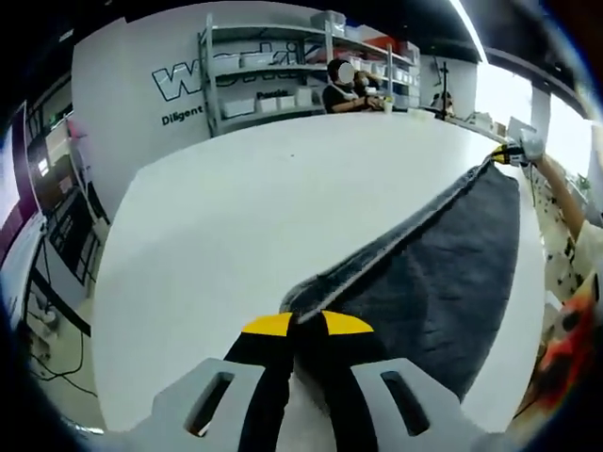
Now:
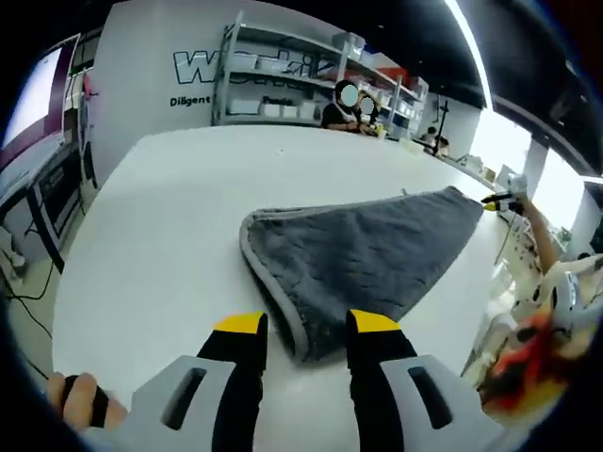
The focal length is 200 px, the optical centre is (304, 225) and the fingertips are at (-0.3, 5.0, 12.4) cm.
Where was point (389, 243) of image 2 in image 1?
[456, 279]
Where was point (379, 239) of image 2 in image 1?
[445, 279]
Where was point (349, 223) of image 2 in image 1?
[411, 268]
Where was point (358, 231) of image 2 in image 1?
[422, 276]
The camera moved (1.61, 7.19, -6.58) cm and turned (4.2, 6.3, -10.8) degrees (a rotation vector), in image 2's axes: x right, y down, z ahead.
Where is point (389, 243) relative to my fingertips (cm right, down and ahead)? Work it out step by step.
Match in image 1: (456, 279)
Lens distortion: too large to triangulate
Estimated depth ≈ 22.8 cm
Right of the camera ≈ 10.3 cm
Down from the camera ≈ 2.1 cm
From the fingertips = (right, down, depth) - fingertips = (10.3, 2.1, 22.8) - (-0.3, 5.0, 12.4) = (10.6, -2.9, 10.4) cm
Is that point where the fingertips would close? no
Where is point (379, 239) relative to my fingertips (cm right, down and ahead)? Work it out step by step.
Match in image 1: (445, 279)
Lens distortion: too large to triangulate
Estimated depth ≈ 23.0 cm
Right of the camera ≈ 9.0 cm
Down from the camera ≈ 1.7 cm
From the fingertips = (right, down, depth) - fingertips = (9.0, 1.7, 23.0) - (-0.3, 5.0, 12.4) = (9.3, -3.3, 10.6) cm
Is that point where the fingertips would close? no
